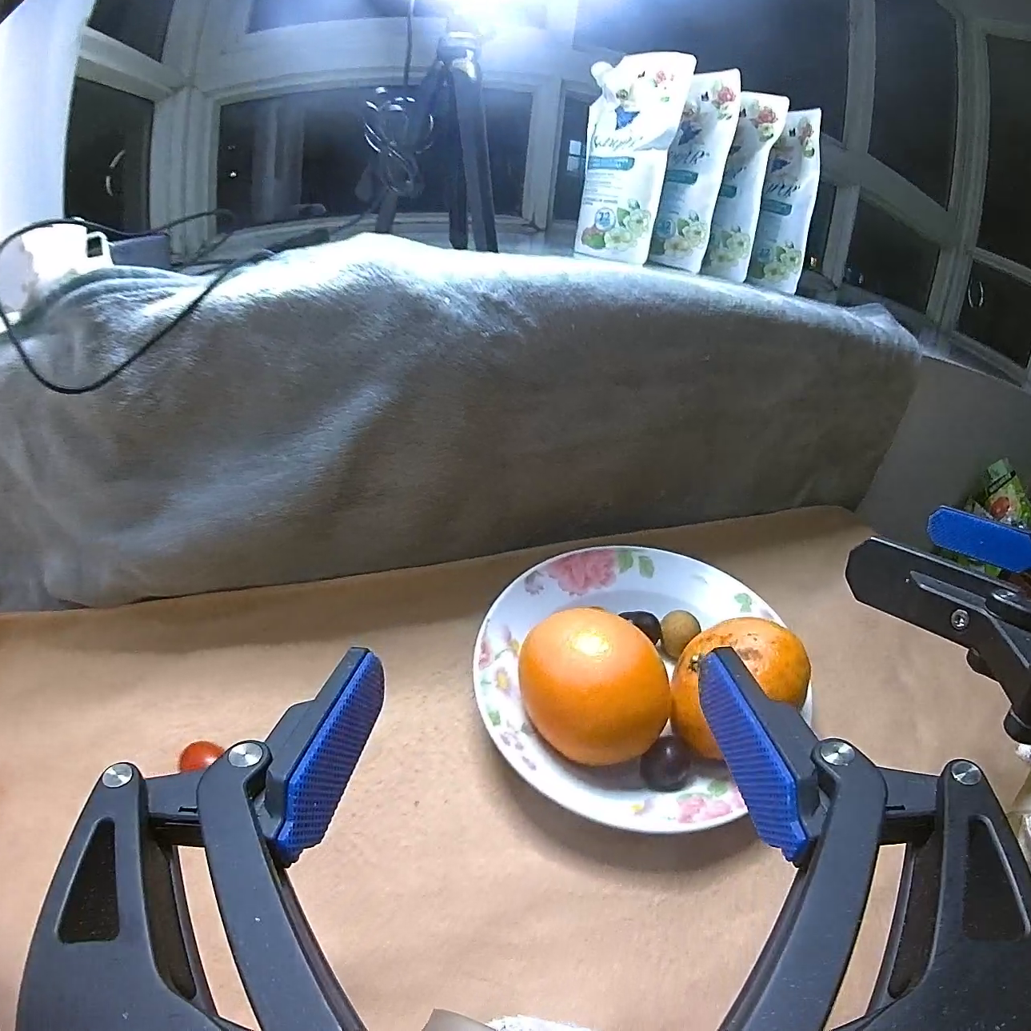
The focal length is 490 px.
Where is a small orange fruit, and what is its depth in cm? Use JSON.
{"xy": [593, 678], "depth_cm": 19.3}
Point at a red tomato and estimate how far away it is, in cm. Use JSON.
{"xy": [197, 754], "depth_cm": 16.6}
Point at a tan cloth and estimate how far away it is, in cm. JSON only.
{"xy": [451, 888], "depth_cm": 16.2}
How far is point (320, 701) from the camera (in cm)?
9.0
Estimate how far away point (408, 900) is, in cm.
15.5
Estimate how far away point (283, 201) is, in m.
0.739
